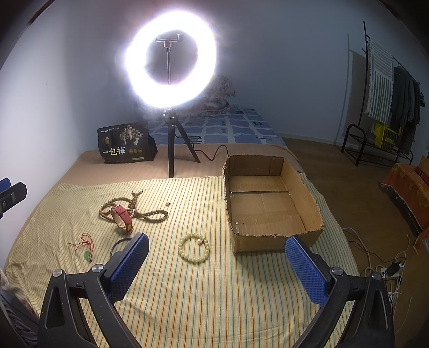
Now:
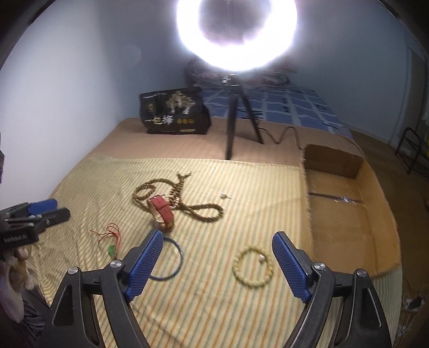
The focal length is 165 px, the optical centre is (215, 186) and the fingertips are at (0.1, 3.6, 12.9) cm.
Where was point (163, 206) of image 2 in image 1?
[123, 212]
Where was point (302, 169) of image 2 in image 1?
[224, 175]
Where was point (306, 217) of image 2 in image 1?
[227, 209]
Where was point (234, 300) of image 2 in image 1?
[183, 274]
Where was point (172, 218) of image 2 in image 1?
[131, 222]
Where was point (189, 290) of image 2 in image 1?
[149, 272]
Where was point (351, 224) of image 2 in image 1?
[277, 209]
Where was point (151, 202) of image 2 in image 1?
[114, 210]
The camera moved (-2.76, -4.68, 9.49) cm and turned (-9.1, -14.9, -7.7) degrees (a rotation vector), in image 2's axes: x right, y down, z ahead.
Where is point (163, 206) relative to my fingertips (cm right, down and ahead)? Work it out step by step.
Match in image 1: (123, 212)
Lens distortion: large, but it mostly cancels out here
Without the rotation = (123, 212) rotated by (9.1, 14.9, 7.7) degrees = (173, 176)
Parallax in y = 176 - 206 = -30 px
Pixels from centre = 176 - 186 = -10 px
Depth = (focal length × move down - pixels from centre × move ahead) / parallax = (165 × (-4.68) - (-10) × 9.49) / (-30) = (-772.2 - (-94.9)) / (-30) = -677.3 / (-30) = 22.6 cm
Right of the camera ≈ -7.5 cm
Down from the camera ≈ 3.0 cm
Offset = (right, down, depth) - fingertips = (-7.5, 3.0, 22.6) - (0.1, 3.6, 12.9) = (-7.6, -0.6, 9.7) cm
Between the fingers? no
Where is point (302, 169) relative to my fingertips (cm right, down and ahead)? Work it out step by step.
Match in image 1: (224, 175)
Lens distortion: too large to triangulate
Estimated depth ≈ 24.8 cm
Right of the camera ≈ 14.5 cm
Down from the camera ≈ -2.8 cm
Offset = (right, down, depth) - fingertips = (14.5, -2.8, 24.8) - (0.1, 3.6, 12.9) = (14.4, -6.4, 11.9) cm
Between the fingers? no
